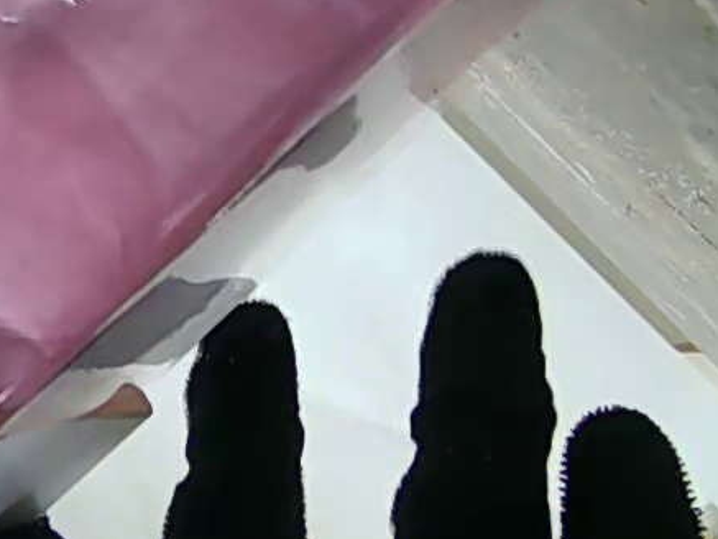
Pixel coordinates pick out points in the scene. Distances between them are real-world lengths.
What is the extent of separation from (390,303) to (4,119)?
17.01 inches

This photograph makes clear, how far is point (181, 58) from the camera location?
0.268ft

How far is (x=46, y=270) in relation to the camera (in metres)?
0.085

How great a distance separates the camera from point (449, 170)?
1.674 ft

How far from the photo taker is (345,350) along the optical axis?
0.512 metres

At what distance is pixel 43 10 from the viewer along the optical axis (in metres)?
0.082

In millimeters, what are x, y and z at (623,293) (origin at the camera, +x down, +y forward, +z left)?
(12, 495, -131)

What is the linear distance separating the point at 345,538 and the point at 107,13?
0.457 m

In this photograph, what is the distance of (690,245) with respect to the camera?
0.267 m

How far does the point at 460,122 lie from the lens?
50.4 centimetres

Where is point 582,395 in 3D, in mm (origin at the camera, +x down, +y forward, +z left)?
(64, 493, -110)

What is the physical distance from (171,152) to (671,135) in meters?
0.149

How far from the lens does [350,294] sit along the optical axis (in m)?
0.514

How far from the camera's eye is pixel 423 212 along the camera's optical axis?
51.1 cm

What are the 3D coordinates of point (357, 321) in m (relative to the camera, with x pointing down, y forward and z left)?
(0.029, 0.513, 0.003)
